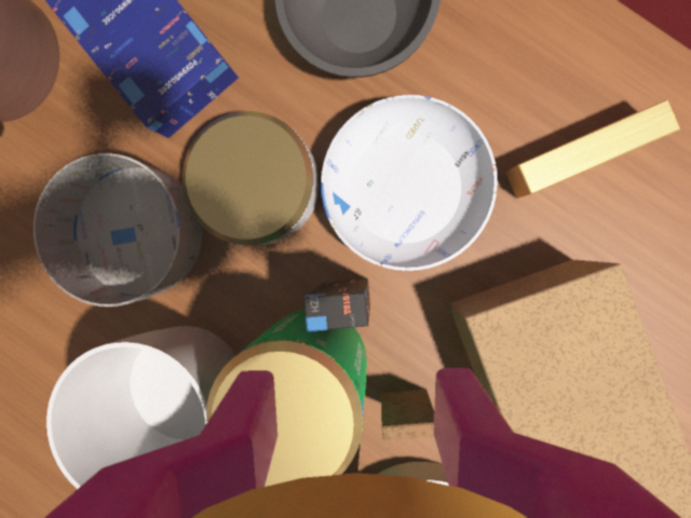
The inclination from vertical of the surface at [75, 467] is 1°.
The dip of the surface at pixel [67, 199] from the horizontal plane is 87°.
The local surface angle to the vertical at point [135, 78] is 90°.
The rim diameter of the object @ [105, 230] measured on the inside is 9.4 cm.
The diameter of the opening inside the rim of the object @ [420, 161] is 10.4 cm.
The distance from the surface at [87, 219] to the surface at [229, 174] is 12.3 cm.
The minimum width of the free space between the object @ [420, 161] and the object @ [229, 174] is 0.5 cm.
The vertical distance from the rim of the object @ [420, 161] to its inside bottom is 2.4 cm.
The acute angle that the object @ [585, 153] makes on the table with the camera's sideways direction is 24°.
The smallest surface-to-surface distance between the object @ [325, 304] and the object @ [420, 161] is 1.3 cm.
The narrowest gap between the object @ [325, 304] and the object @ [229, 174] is 3.9 cm.
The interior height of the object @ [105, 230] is 3.7 cm.
